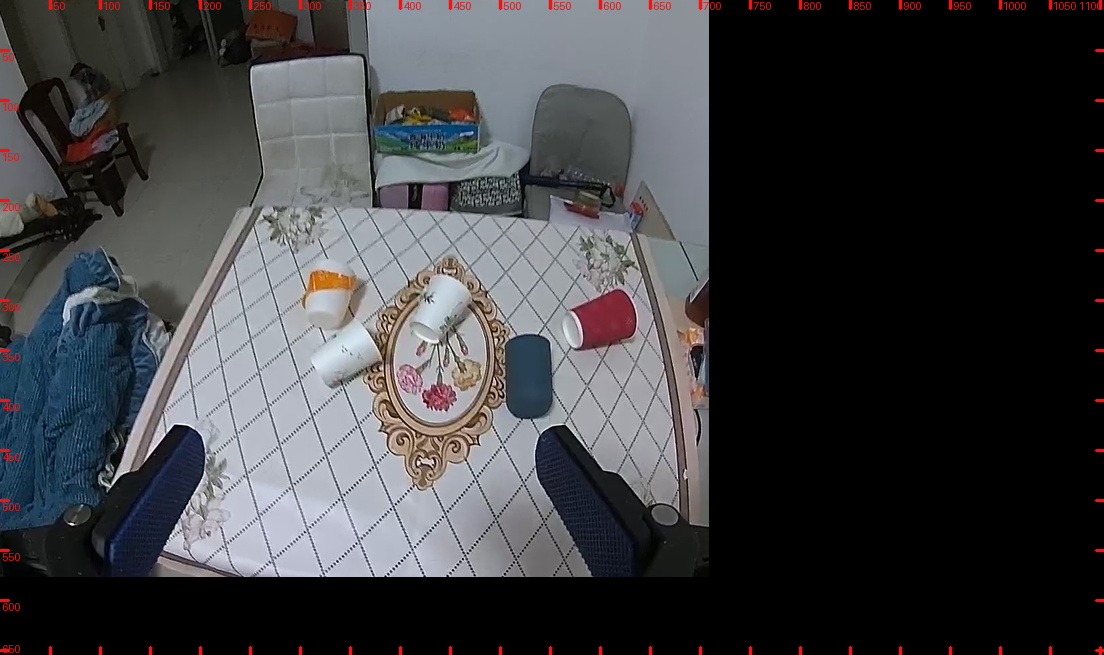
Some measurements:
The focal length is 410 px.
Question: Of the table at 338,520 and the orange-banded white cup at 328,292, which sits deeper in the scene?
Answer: orange-banded white cup

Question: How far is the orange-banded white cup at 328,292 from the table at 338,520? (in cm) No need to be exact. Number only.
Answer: 33

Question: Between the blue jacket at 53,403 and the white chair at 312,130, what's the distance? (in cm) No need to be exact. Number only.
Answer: 117

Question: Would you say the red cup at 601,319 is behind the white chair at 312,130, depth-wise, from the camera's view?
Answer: no

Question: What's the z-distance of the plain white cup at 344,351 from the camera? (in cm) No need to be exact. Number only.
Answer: 55

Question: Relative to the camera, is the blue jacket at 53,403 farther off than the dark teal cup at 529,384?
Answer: yes

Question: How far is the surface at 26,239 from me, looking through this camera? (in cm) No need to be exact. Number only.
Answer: 165

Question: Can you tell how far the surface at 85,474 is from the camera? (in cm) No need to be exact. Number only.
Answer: 78

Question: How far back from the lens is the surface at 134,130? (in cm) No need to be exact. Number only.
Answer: 288

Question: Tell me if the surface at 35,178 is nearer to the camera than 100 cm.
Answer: no

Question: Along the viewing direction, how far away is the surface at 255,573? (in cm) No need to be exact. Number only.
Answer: 41

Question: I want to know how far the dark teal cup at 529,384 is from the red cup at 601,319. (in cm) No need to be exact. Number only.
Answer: 17

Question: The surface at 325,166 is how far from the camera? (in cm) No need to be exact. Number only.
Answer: 139

